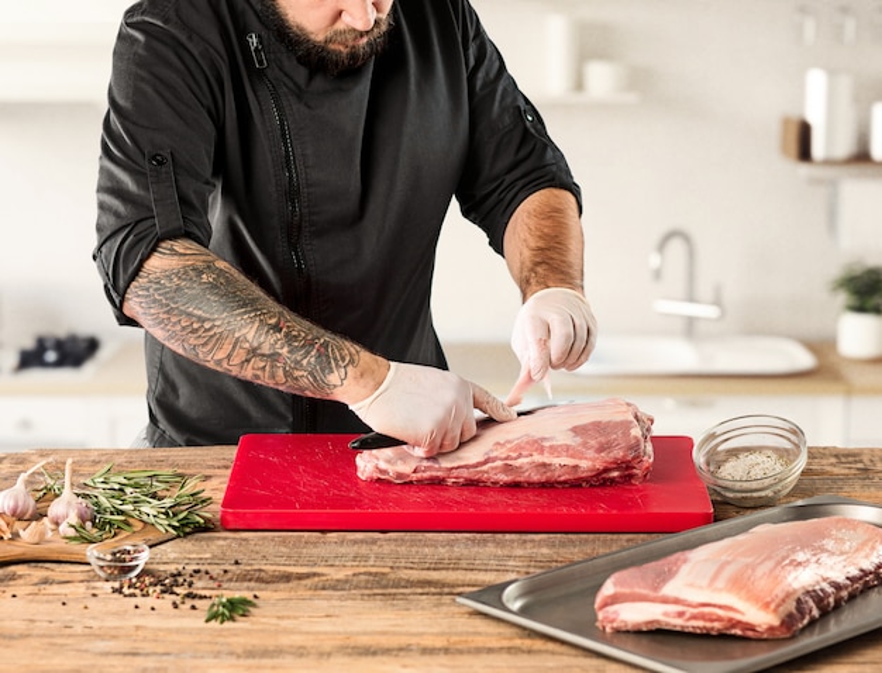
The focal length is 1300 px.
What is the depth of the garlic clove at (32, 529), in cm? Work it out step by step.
Opposite edges: (19, 537), (50, 527)
Actual span ≈ 4.5 cm
Span in pixels = √((50 − 19)² + (537 − 527)²) = 33 px
Distance = focal length × actual span ÷ span in pixels = 1300 × 4.5 ÷ 33 = 177.3 cm
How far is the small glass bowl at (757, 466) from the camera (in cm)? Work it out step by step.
Opposite edges: (693, 459), (807, 459)
Actual span ≈ 17.9 cm
Span in pixels = 807 − 693 = 114 px
Distance = focal length × actual span ÷ span in pixels = 1300 × 17.9 ÷ 114 = 204.1 cm
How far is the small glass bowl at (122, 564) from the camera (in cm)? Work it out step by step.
Opposite edges: (87, 561), (149, 558)
Actual span ≈ 8.0 cm
Span in pixels = √((149 − 87)² + (561 − 558)²) = 62 px
Distance = focal length × actual span ÷ span in pixels = 1300 × 8.0 ÷ 62 = 167.7 cm
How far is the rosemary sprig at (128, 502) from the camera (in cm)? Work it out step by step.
Opposite edges: (65, 536), (216, 524)
Actual span ≈ 22.9 cm
Span in pixels = √((216 − 65)² + (536 − 524)²) = 151 px
Distance = focal length × actual span ÷ span in pixels = 1300 × 22.9 ÷ 151 = 197.2 cm
